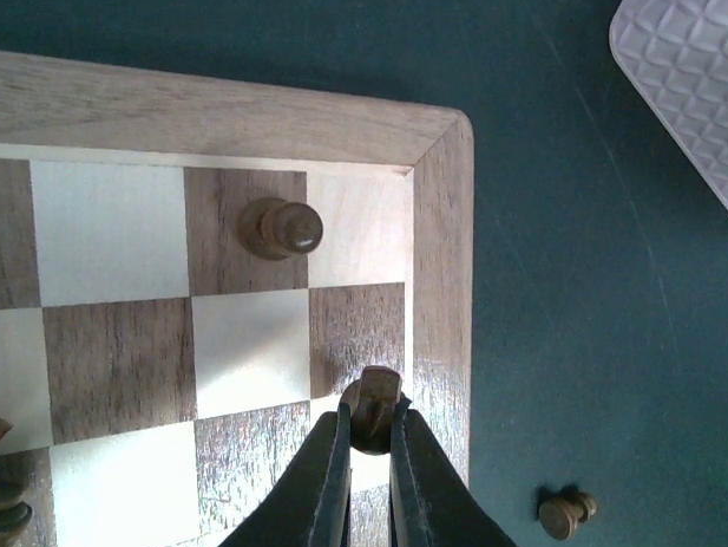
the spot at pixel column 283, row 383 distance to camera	12.3 centimetres.
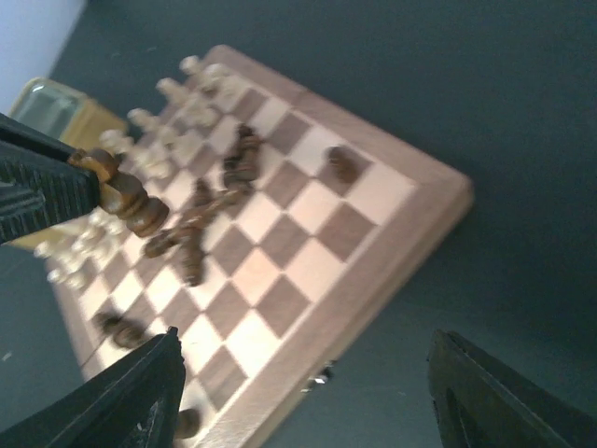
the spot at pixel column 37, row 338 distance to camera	38.2 centimetres.
